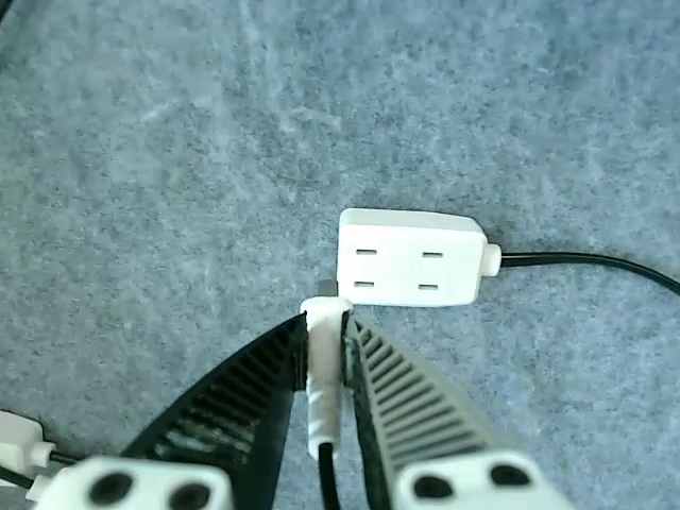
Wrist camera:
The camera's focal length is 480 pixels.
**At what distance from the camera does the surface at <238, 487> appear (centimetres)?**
Close to 7.5 cm.

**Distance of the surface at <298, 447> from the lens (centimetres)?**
Roughly 22.4 cm.

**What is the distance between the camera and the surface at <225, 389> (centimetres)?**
The surface at <225, 389> sits about 9.8 cm away.

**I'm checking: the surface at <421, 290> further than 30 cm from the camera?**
no

